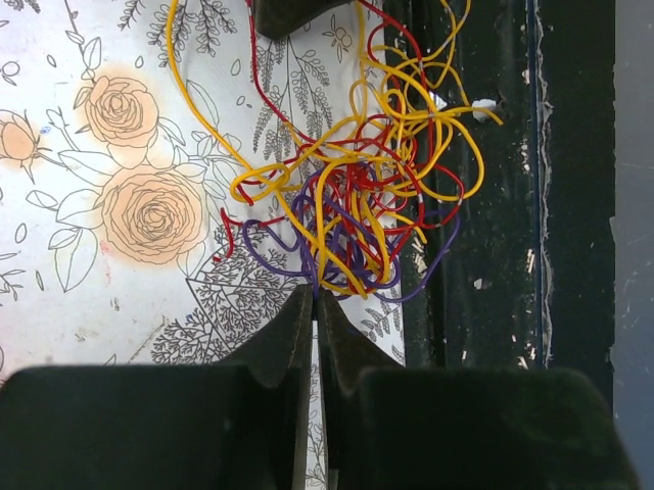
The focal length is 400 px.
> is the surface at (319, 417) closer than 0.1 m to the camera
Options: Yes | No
No
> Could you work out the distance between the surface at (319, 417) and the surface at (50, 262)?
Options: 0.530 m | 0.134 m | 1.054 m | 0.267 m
0.134 m
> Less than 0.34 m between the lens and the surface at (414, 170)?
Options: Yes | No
Yes
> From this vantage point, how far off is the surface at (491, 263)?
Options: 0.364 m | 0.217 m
0.217 m
